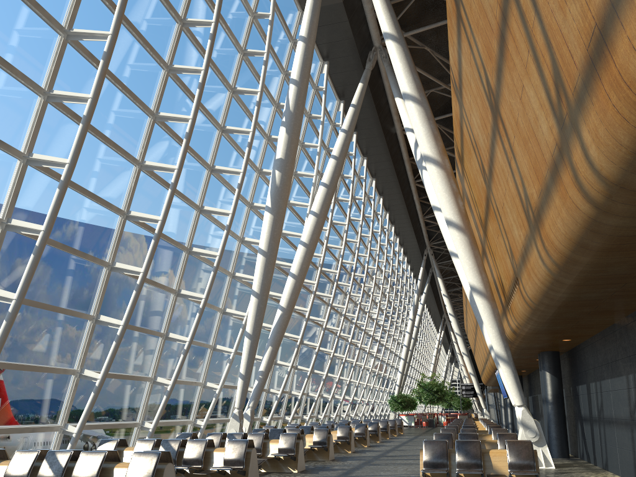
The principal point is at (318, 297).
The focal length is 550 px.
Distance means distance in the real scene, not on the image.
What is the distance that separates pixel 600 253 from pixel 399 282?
1582 inches

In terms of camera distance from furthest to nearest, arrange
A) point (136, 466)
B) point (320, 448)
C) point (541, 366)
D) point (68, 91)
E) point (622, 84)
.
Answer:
point (541, 366) → point (320, 448) → point (68, 91) → point (136, 466) → point (622, 84)

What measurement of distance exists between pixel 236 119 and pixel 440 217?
21.8 feet

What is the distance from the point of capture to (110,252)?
1124 cm

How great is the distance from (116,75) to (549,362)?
13.5 metres

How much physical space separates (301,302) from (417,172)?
17.0 m

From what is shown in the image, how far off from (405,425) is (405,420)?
399 millimetres

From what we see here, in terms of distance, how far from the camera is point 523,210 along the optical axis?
765cm

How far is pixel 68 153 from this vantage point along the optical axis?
9726 mm

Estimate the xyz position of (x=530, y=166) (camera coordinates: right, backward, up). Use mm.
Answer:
(2517, -6478, 1552)

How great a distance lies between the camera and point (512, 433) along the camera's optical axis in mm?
11841

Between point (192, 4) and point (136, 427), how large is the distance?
9931 mm

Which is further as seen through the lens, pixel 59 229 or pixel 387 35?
pixel 387 35

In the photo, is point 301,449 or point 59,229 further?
point 301,449

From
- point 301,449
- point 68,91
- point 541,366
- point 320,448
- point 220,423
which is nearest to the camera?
point 68,91

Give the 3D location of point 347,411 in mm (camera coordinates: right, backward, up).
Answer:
(1813, -33643, -6975)

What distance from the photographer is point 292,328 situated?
74.8 ft

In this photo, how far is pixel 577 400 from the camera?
15164mm

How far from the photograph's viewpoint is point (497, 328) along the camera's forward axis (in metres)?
13.2

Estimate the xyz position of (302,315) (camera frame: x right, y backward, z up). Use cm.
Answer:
(-65, -2346, -74)

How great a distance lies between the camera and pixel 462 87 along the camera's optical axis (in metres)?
9.34

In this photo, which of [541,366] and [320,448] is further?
[541,366]

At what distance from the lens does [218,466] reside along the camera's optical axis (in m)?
9.39
